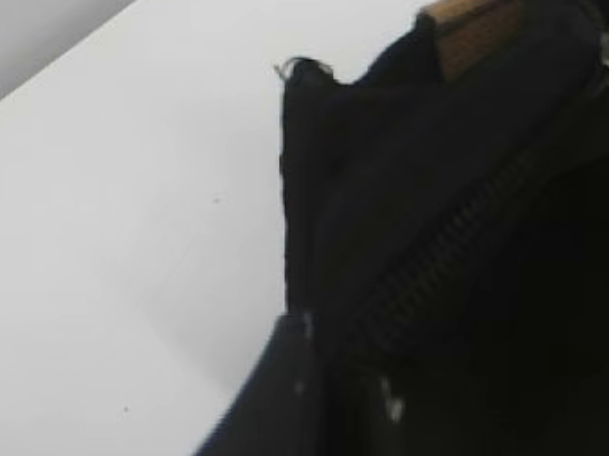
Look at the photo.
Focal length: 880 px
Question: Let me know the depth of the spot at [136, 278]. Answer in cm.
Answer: 37.6 cm

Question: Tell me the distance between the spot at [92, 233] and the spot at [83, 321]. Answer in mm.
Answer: 44 mm

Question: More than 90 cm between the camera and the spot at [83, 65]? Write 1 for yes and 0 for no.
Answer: 0

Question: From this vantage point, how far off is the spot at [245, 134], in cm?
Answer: 41.6 cm

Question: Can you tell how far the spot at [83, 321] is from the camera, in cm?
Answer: 36.8 cm

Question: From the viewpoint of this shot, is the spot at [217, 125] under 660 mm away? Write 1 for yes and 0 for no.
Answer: 1

